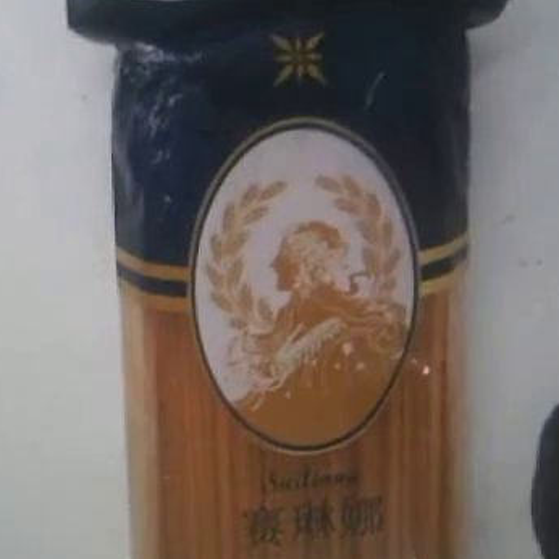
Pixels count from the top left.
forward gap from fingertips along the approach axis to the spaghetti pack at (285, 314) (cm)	6.4
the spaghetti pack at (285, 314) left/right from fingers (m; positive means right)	0.016
